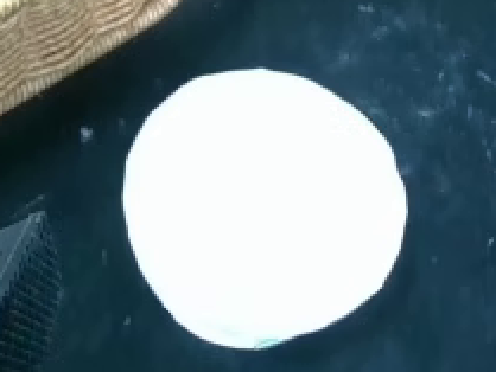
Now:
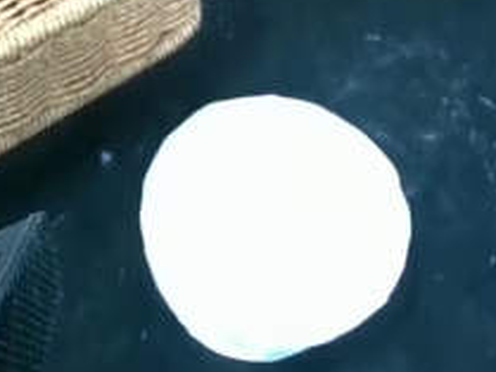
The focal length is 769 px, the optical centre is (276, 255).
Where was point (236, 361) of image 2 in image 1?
[224, 348]
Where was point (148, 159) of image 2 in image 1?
[130, 136]
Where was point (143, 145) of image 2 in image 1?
[125, 121]
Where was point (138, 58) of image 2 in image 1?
[120, 28]
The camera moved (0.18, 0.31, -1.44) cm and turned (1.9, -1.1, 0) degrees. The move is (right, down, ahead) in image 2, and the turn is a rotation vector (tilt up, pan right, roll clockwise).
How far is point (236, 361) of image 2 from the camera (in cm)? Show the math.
In image 1: (224, 348)
Lens distortion: small
Without the rotation = (224, 348) rotated by (-1.9, 1.1, 0) degrees = (239, 374)
Parallax in y = 374 − 361 = 13 px
Pixels from centre = 374 − 255 = 119 px
Depth = (focal length × move down − pixels from centre × move ahead) / parallax = (769 × 0.31 − 119 × (-1.44)) / 13 = (238.39 − (-171.36)) / 13 = 409.75 / 13 = 31.5 cm
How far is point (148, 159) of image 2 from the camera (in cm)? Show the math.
In image 1: (130, 136)
Lens distortion: small
Without the rotation = (130, 136) rotated by (-1.9, 1.1, 0) degrees = (146, 162)
Parallax in y = 162 − 159 = 3 px, too small to triangulate
Depth by eye ≈ 33.2 cm
